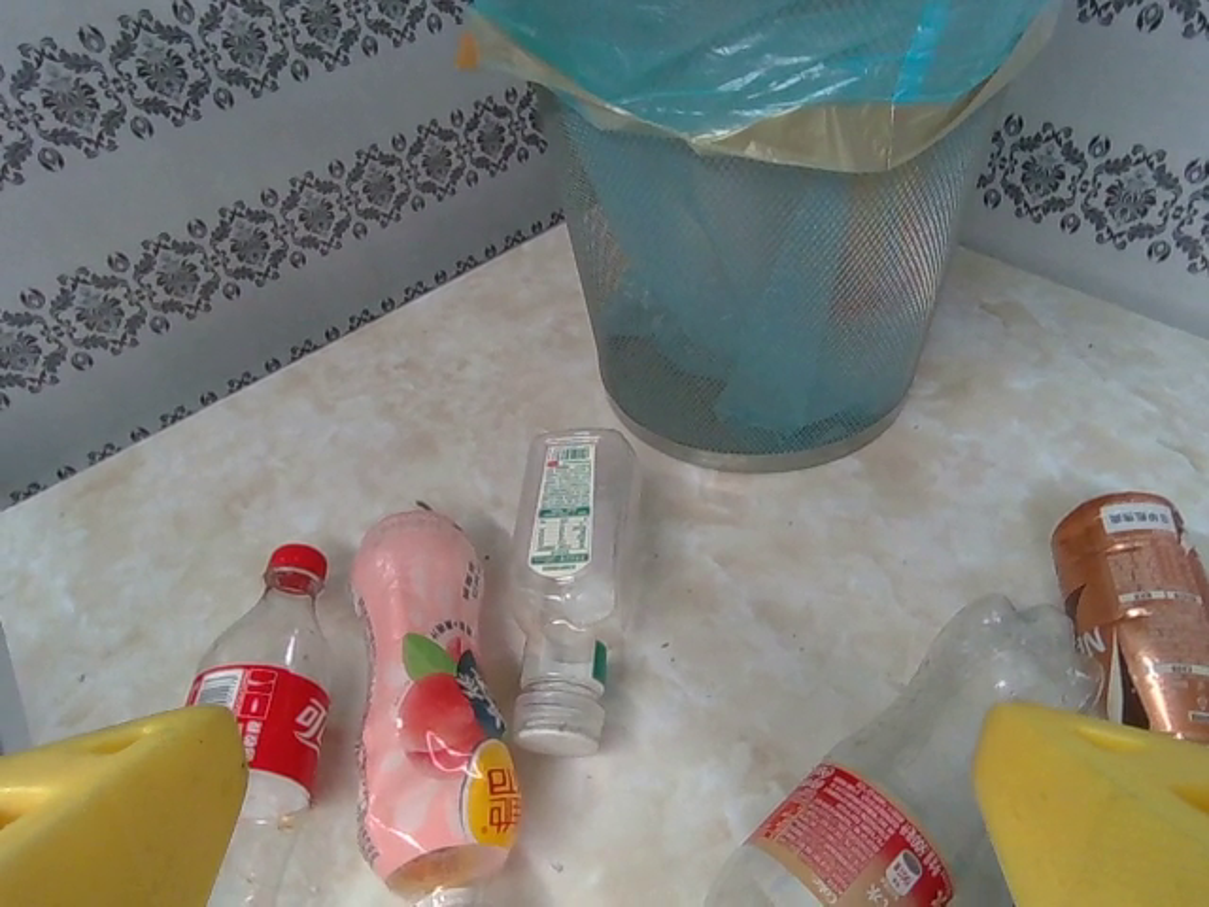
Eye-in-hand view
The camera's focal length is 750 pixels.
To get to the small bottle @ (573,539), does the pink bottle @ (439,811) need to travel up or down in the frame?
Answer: up
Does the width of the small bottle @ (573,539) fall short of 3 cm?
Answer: no
